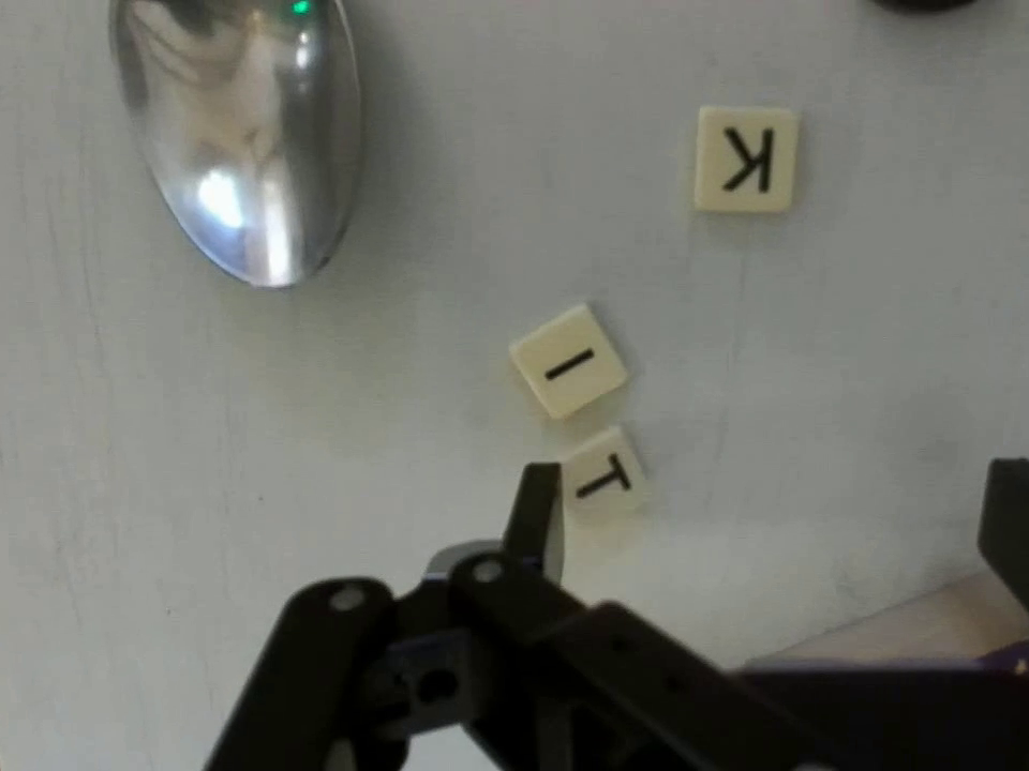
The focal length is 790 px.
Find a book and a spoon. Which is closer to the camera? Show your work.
Book: at (947, 625), depth ≈ 17.2 cm
Spoon: at (247, 127), depth ≈ 12.5 cm
Compare the depths: 12.5 < 17.2
Closer to the camera: spoon
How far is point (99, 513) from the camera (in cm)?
17.3
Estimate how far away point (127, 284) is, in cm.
15.5
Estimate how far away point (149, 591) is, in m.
0.181
